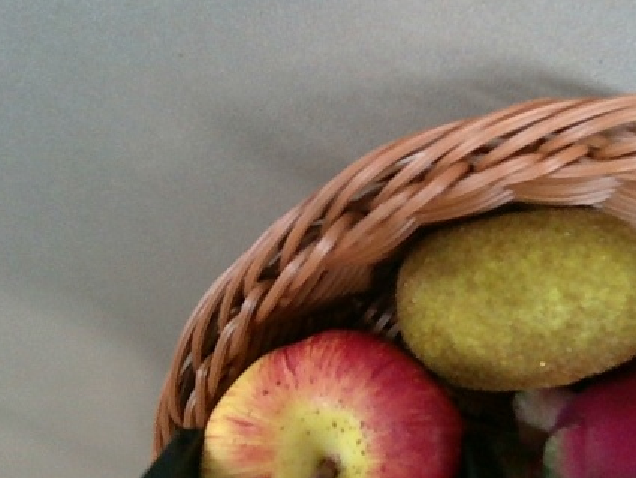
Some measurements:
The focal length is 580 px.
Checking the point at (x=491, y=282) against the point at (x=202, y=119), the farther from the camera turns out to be the point at (x=202, y=119).
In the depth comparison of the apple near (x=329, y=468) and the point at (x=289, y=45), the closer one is the apple near (x=329, y=468).
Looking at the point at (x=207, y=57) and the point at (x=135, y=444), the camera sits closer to the point at (x=207, y=57).
